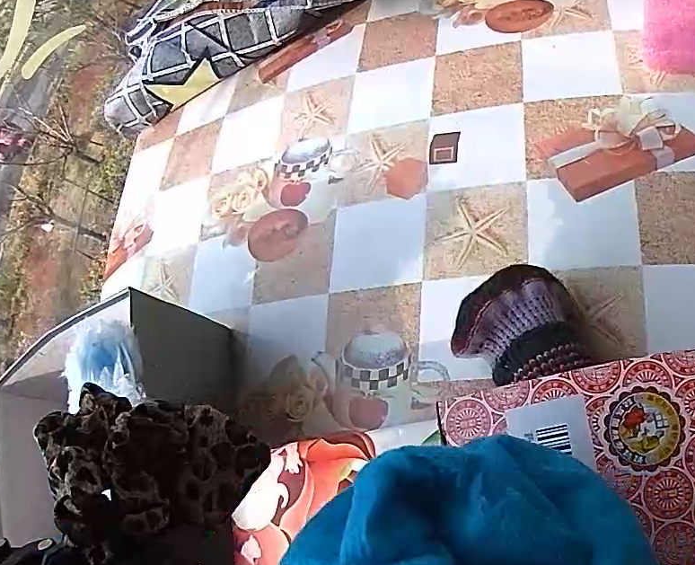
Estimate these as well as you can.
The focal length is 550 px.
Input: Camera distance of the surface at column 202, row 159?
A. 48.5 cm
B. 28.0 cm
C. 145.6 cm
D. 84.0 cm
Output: A. 48.5 cm
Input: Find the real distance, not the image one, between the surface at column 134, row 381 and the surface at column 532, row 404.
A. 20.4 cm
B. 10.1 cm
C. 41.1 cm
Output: A. 20.4 cm
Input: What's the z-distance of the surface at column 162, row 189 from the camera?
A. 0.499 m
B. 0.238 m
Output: A. 0.499 m
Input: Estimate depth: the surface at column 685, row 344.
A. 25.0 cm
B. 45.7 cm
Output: A. 25.0 cm
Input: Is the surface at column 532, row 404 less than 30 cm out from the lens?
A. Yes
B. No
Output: A. Yes
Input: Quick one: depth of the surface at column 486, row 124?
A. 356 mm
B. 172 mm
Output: A. 356 mm
